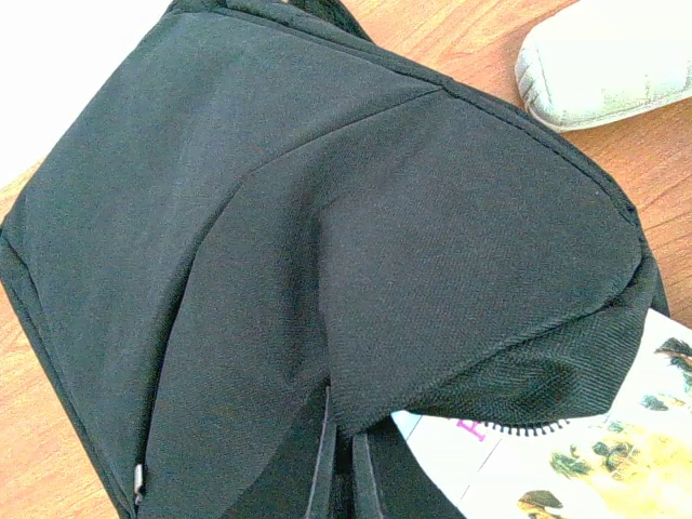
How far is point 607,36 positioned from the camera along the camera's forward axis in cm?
25.6

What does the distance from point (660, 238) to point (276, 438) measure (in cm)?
25.7

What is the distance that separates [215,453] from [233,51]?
9.32 inches

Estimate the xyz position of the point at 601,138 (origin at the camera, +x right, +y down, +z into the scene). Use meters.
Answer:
(0.178, -0.084, 0.287)

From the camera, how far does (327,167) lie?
21.2cm

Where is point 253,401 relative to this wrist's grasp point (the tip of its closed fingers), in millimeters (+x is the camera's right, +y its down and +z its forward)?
(-44, 34, 112)

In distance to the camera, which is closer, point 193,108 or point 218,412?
point 218,412

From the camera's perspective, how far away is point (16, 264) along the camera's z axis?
1.025ft

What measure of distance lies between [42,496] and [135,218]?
28.1 cm

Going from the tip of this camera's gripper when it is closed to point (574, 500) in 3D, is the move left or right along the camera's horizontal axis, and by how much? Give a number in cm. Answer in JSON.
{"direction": "right", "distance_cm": 11.7}

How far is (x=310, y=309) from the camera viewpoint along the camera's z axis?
20.7 cm

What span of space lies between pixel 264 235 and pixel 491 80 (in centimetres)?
22.6

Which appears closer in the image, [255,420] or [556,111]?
[255,420]

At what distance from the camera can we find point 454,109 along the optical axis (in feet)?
0.662

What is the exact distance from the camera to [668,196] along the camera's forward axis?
265 millimetres

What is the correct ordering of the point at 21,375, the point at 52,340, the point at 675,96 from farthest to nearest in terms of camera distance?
the point at 21,375, the point at 52,340, the point at 675,96

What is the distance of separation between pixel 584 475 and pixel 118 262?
0.936ft

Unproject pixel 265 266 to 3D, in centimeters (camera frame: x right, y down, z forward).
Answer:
(-3.9, 0.2, 21.5)

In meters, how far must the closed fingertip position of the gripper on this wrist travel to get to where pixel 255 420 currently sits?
0.126

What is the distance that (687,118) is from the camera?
0.272 metres

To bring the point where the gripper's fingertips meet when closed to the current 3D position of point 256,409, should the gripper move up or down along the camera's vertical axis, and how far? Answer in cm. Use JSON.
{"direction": "down", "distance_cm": 3.8}

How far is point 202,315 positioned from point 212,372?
30 mm

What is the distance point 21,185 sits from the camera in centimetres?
47.9

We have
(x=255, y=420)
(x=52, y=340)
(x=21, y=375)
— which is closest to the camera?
(x=255, y=420)

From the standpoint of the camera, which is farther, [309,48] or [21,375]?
[21,375]

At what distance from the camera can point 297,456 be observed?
62 millimetres

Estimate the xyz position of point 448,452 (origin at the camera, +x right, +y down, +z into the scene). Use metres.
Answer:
(0.055, 0.098, 0.216)
